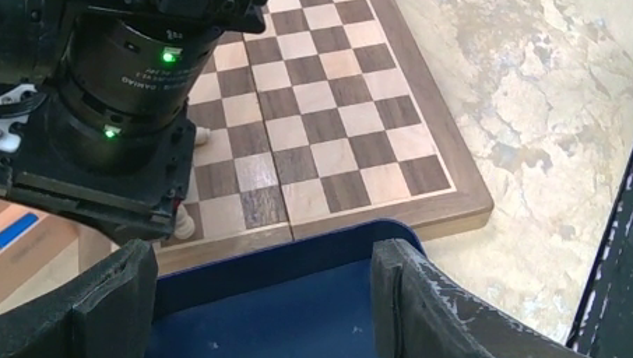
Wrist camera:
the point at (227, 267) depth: 0.377 metres.
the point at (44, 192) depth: 0.289 metres.
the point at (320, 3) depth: 0.543 metres.
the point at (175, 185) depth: 0.316 metres.
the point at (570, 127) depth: 0.494 metres.
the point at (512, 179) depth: 0.465 metres.
